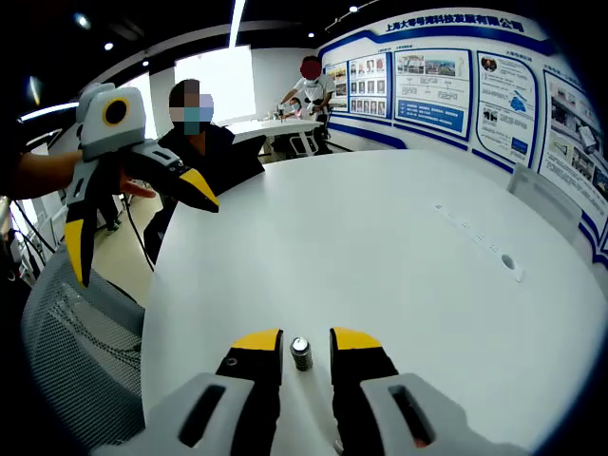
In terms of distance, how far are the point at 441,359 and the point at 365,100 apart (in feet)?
11.40

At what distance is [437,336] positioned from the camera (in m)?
0.17

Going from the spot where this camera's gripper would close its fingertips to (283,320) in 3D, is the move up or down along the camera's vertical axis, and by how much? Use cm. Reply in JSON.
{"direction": "down", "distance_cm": 3.2}

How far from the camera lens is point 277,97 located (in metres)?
3.61

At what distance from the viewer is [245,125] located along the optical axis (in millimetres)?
2415

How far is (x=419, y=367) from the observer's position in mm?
145

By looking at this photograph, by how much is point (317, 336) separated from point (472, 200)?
1.816 ft

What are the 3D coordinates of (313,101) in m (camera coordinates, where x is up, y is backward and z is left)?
(1.627, -2.047, -0.080)

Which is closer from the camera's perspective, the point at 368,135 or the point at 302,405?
the point at 302,405

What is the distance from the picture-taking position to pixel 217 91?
308.2 centimetres

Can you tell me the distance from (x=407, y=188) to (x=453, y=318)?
370 mm

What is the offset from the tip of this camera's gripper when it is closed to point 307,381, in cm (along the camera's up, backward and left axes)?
(-7.4, -2.5, 0.4)

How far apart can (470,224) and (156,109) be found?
16.592ft

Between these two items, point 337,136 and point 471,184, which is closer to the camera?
point 471,184

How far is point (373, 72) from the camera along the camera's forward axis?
215.3 centimetres

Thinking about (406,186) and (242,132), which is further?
(242,132)

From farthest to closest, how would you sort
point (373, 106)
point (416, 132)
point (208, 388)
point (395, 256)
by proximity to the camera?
point (373, 106)
point (416, 132)
point (395, 256)
point (208, 388)

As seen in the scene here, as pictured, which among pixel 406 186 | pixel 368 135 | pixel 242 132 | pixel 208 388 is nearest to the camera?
pixel 208 388

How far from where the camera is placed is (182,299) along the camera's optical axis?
8.91 inches

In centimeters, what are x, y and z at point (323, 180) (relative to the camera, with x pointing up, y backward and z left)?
(14.2, -51.3, -4.2)

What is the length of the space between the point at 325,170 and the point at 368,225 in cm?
30.0

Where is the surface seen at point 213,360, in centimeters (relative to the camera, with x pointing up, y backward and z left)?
(-13.1, -16.3, 9.8)

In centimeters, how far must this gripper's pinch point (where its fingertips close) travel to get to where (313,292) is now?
11.1

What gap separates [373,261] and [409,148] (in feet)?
8.51

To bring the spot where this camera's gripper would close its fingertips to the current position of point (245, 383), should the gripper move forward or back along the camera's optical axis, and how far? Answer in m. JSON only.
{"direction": "back", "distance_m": 0.068}

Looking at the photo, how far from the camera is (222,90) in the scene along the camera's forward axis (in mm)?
3117

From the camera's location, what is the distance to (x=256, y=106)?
11.754ft
